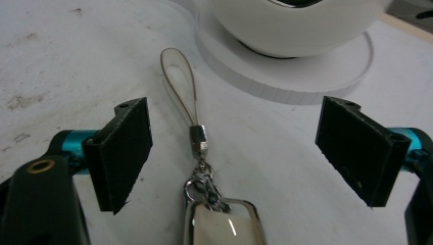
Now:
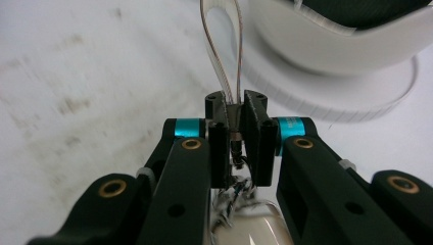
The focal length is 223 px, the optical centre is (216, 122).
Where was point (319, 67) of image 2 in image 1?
[276, 50]
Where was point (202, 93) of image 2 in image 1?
[164, 85]
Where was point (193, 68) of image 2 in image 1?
[155, 60]
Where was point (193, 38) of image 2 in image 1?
[156, 32]
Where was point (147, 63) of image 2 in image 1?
[107, 57]
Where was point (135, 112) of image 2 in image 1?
[92, 105]
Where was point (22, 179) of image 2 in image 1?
out of view
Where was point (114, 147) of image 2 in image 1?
hidden
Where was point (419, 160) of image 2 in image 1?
hidden
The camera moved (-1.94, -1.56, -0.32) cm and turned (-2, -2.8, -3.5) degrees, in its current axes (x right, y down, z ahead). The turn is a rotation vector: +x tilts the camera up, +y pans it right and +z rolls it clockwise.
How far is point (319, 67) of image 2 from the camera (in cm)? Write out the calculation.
In image 1: (276, 50)
Lens distortion: small
With the camera's turn undone = (276, 50) rotated by (2, 2.8, 3.5) degrees = (293, 44)
Shift in x = 293 - 319 = -26 px
Pixels from centre = 293 - 216 = 77 px
Depth = (focal length * move right - pixels from centre * move ahead) / shift = (223 * (-1.94) - 77 * (-0.32)) / (-26) = (-432.62 - (-24.64)) / (-26) = -407.98 / (-26) = 15.7 cm
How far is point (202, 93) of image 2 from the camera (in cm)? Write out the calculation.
In image 1: (164, 85)
Lens distortion: small
With the camera's turn undone = (164, 85) rotated by (2, 2.8, 3.5) degrees = (178, 75)
Shift in x = 178 - 202 = -24 px
Pixels from centre = 178 - 216 = -38 px
Depth = (focal length * move right - pixels from centre * move ahead) / shift = (223 * (-1.94) - (-38) * (-0.32)) / (-24) = (-432.62 - 12.16) / (-24) = -444.78 / (-24) = 18.5 cm
